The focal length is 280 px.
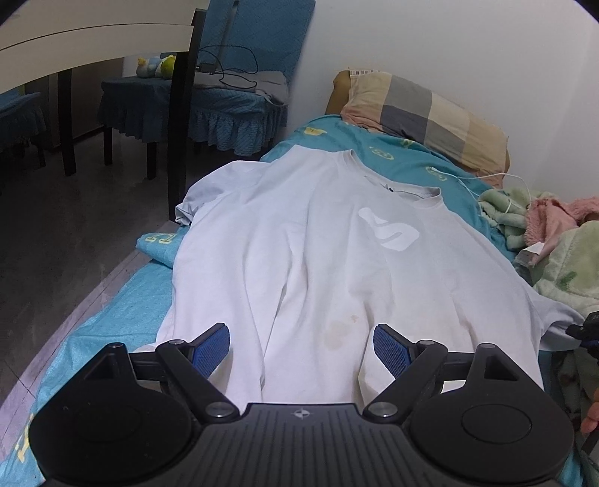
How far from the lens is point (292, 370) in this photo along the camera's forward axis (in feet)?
0.621

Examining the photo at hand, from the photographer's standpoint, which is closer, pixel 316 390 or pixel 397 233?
pixel 316 390

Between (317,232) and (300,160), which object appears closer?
(317,232)

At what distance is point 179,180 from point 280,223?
647 millimetres

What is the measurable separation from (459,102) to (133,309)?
53.78 inches

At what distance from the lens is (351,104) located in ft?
3.004

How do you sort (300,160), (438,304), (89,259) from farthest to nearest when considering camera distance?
(89,259) → (300,160) → (438,304)

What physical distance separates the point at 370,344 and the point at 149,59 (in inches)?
53.31

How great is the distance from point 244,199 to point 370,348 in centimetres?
23.9

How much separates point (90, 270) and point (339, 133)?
2.789ft

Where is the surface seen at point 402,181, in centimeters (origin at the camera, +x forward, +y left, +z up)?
(59.3, -22.6, 18.2)

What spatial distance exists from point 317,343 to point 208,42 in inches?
54.14

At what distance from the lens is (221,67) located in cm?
102.9

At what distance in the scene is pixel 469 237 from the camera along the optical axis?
42.5 cm

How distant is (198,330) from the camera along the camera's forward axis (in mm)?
185

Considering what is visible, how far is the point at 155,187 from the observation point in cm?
103.7

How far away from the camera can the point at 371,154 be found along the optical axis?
25.90 inches

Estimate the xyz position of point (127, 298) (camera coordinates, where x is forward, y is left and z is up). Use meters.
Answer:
(0.236, 0.175, -0.036)

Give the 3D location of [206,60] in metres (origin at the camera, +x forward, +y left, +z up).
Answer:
(0.984, 0.443, 0.922)

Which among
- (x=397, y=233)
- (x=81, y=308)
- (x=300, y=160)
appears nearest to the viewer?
(x=397, y=233)

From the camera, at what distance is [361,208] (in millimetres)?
410

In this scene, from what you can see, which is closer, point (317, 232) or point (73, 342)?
point (73, 342)

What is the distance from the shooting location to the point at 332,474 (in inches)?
1.53
